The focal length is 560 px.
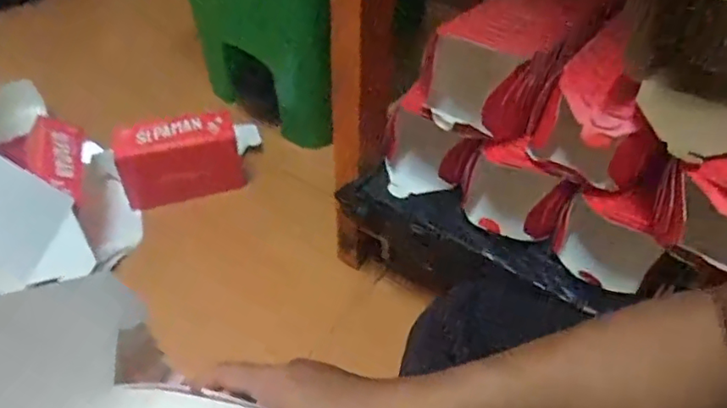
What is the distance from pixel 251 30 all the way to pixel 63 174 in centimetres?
37.0

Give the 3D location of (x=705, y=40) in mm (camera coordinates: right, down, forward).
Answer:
(255, -122, 416)

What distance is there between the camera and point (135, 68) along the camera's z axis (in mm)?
1347

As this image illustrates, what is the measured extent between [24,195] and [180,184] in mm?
208

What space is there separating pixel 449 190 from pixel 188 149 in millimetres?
397

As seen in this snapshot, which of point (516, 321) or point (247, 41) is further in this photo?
point (247, 41)

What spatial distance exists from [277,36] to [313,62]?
0.072m

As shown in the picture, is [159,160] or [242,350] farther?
[159,160]

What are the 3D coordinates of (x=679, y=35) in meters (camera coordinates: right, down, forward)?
(0.237, -0.126, 0.419)

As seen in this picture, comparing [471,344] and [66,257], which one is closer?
[471,344]

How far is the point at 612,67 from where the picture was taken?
0.485 meters

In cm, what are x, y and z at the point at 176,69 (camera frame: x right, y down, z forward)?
(-44.9, -32.2, 134.2)

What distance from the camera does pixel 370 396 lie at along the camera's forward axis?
0.338m

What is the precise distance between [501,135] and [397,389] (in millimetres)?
316

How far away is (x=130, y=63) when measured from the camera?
134.0 cm

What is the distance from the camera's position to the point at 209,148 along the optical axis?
821 millimetres

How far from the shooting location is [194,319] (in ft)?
2.477

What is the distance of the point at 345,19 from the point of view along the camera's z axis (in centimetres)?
55.9

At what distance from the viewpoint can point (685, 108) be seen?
1.609ft

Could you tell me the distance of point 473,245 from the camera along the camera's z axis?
0.612 meters

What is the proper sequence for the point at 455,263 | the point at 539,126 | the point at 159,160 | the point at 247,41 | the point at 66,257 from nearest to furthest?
the point at 539,126, the point at 455,263, the point at 66,257, the point at 159,160, the point at 247,41

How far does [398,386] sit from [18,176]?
58.1cm

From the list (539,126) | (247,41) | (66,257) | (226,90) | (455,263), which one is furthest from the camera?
(226,90)
